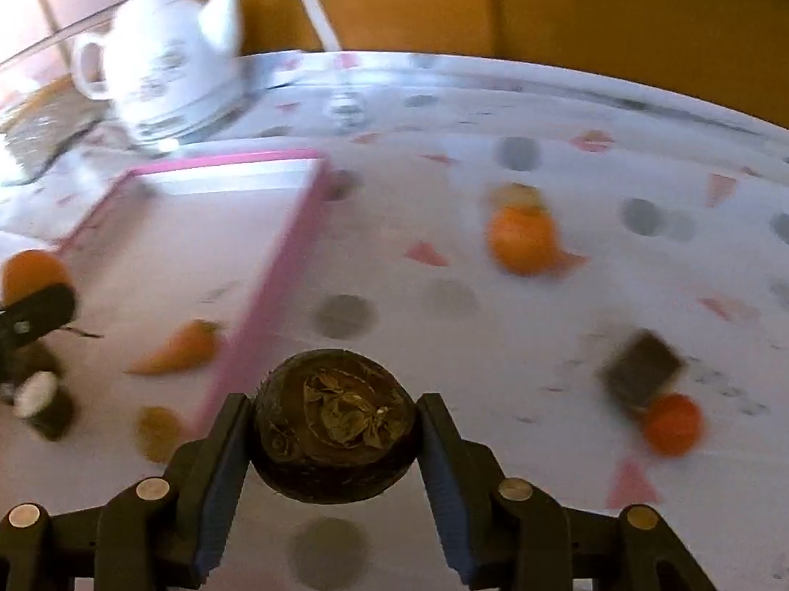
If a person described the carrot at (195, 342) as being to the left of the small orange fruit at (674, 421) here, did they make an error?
No
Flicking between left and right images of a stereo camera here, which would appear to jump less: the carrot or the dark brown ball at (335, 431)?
The carrot
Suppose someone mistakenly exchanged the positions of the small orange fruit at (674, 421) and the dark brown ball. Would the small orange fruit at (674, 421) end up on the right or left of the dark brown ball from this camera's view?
Left
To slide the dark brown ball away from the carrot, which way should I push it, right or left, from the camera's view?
Right
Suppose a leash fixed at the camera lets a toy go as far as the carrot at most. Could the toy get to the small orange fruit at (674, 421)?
Yes
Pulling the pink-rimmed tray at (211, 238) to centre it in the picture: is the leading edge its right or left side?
Right
